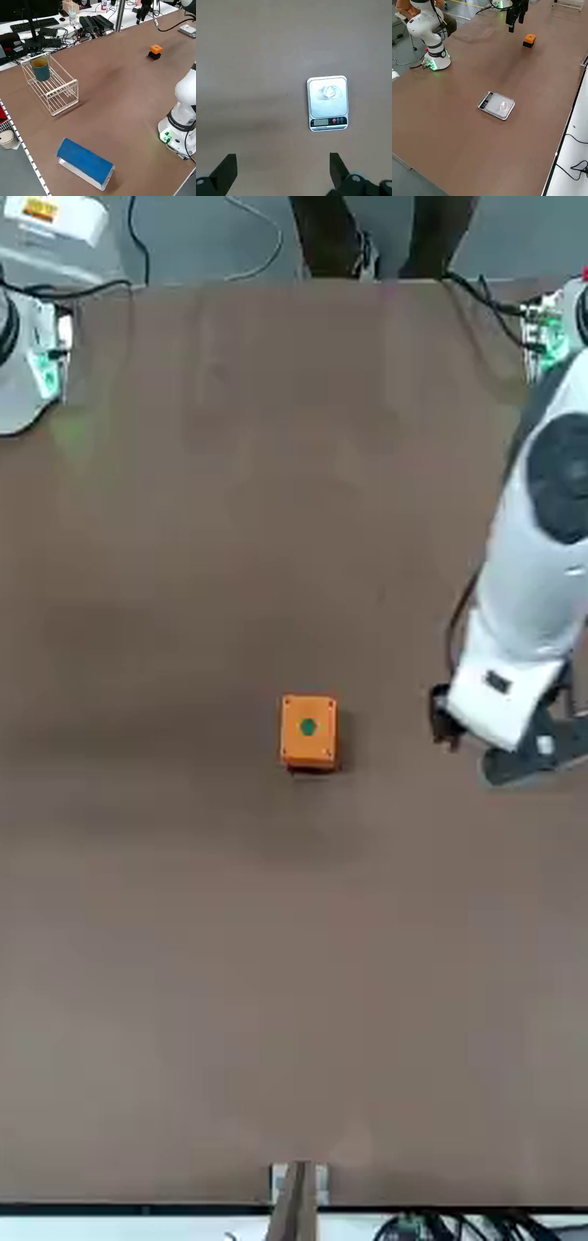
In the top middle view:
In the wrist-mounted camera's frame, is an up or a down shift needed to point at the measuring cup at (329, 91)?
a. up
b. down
a. up

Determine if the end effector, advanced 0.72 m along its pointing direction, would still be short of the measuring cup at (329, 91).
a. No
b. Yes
a. No

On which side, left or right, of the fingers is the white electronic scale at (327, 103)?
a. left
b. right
b. right

